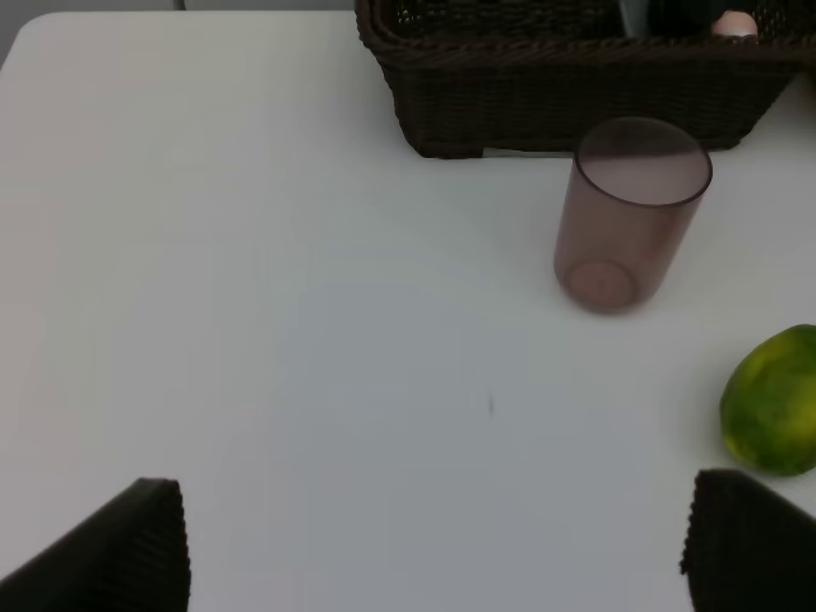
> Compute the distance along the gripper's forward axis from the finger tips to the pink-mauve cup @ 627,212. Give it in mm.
257
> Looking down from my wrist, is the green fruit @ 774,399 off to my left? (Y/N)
N.
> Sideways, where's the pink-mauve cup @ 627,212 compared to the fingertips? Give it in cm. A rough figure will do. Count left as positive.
-10
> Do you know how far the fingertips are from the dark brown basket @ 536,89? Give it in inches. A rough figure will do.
15
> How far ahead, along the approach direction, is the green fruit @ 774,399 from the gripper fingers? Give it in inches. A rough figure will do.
8
